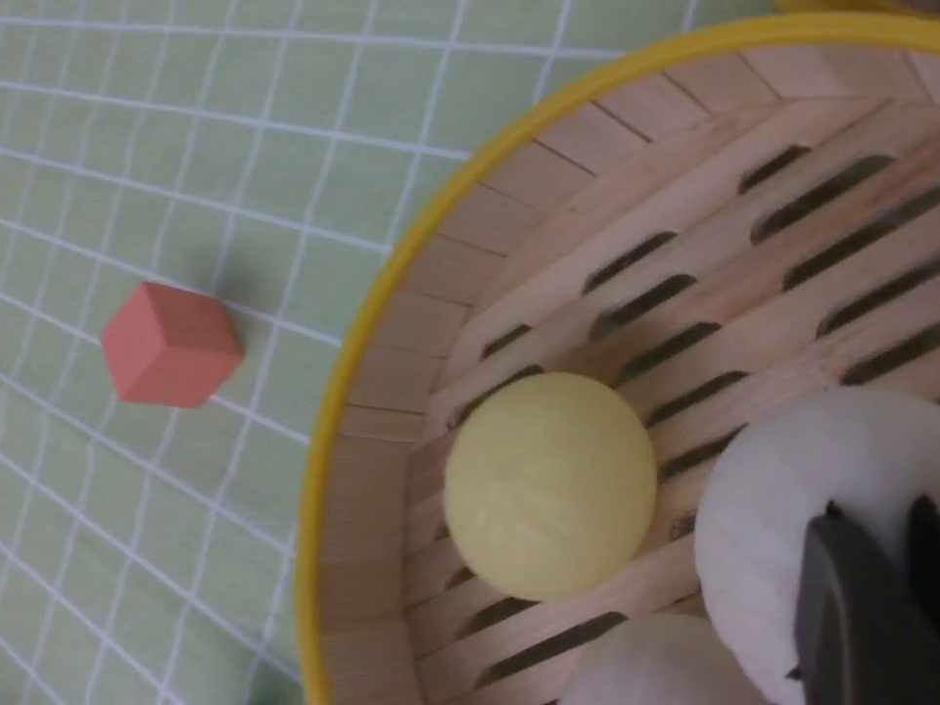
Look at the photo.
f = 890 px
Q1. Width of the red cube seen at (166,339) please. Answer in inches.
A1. 2 inches.

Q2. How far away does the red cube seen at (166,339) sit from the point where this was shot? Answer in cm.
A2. 33 centimetres.

